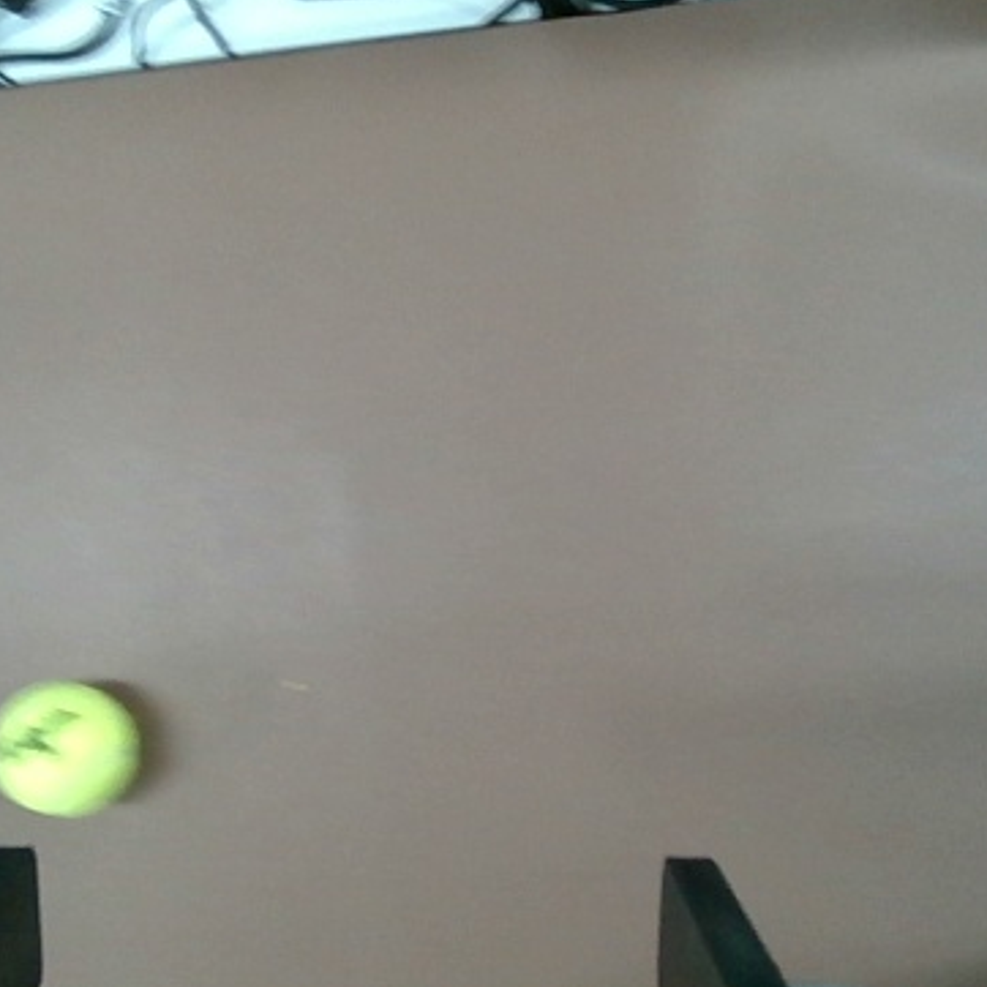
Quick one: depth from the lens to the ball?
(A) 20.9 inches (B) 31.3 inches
(A) 20.9 inches
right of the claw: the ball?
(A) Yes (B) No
(B) No
